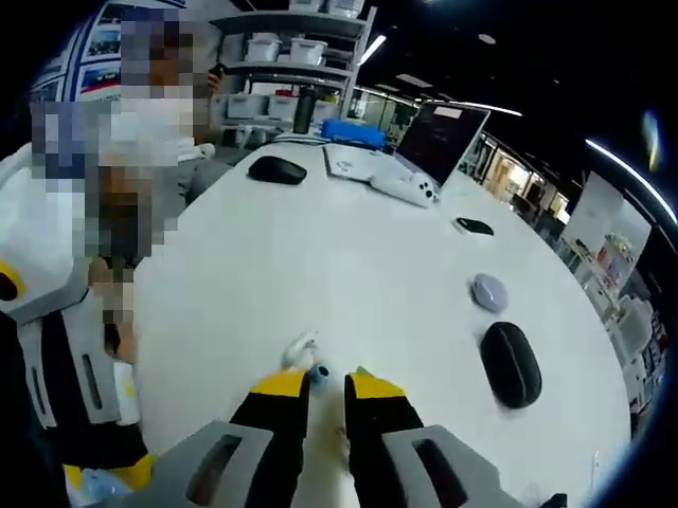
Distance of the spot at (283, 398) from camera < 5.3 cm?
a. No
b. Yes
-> a
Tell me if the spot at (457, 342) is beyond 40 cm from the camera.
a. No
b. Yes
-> a
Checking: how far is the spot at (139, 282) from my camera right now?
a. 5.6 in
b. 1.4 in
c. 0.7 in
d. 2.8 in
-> a
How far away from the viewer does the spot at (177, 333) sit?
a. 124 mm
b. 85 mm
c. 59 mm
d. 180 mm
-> a
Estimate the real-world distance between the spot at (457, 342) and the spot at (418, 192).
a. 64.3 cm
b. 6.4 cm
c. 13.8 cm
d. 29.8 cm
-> d
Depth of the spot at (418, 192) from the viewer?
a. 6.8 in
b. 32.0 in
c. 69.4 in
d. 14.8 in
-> d
